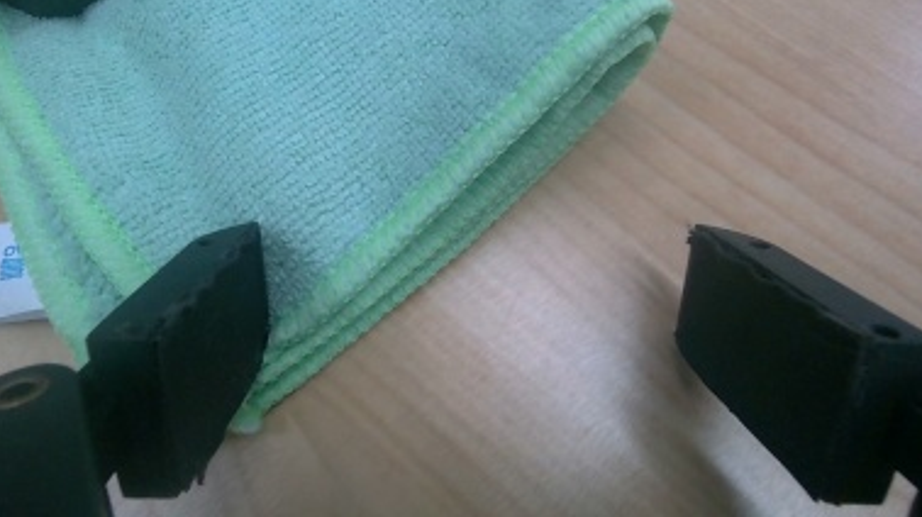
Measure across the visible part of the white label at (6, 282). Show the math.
Physical size ≈ 2.0 cm
Opposite edges: (2, 222), (9, 322)
Apparent size = √((9 - 2)² + (322 - 222)²) = 100 px
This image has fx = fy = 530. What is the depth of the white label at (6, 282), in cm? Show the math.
Depth = focal length · physical size / apparent size = 530 · 2.0 / 100 = 10.6 cm
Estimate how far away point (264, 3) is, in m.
0.10
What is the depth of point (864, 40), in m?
0.13
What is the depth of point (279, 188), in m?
0.09
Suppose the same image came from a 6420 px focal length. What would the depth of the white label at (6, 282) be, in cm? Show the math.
Depth = focal length · physical size / apparent size = 6420 · 2.0 / 100 = 128.4 cm
